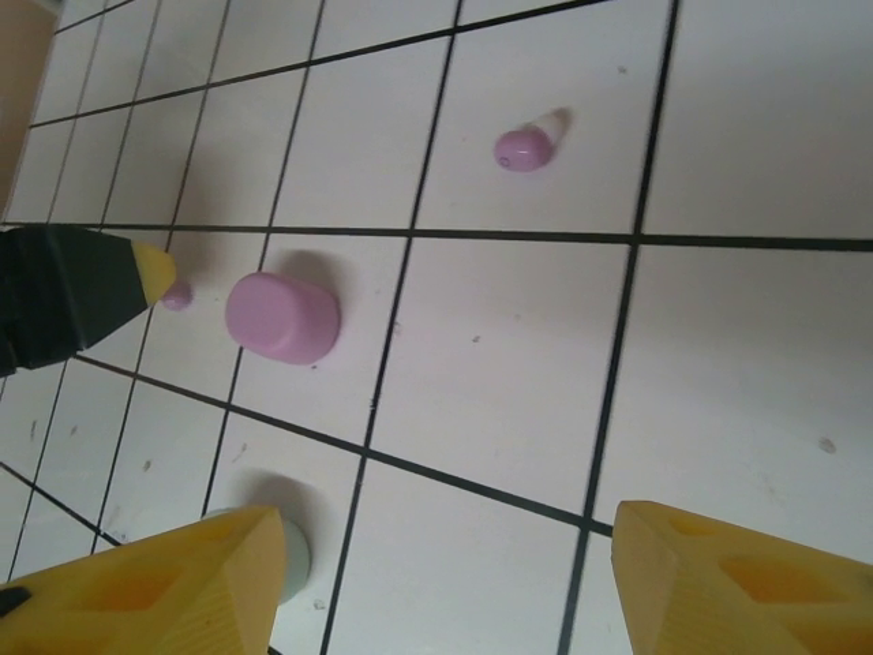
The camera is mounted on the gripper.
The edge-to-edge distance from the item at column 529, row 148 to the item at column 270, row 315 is 9.8 cm.
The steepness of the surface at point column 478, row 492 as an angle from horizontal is 0°.
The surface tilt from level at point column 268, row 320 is 8°.
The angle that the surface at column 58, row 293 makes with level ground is 64°.
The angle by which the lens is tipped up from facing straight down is 34°.
